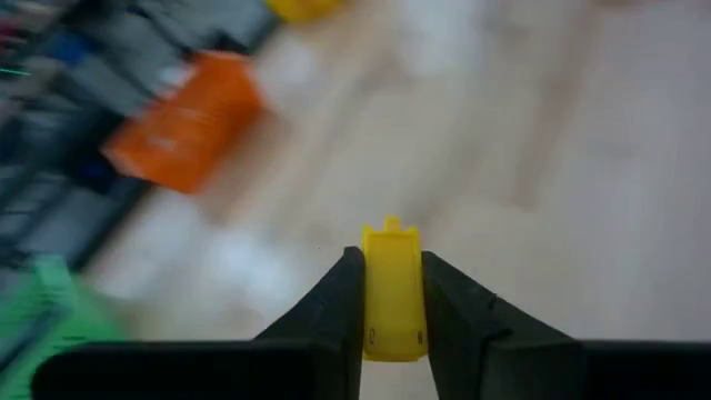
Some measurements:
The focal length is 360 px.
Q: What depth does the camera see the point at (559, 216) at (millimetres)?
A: Maybe 165 mm.
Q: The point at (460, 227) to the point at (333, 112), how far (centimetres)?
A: That's roughly 15.9 cm.
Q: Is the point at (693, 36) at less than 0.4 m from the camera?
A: yes
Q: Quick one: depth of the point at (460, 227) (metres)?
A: That's 0.186 m.
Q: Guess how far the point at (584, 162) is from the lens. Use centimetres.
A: 17.3 cm or so.
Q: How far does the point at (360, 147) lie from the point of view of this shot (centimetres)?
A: 25.7 cm.
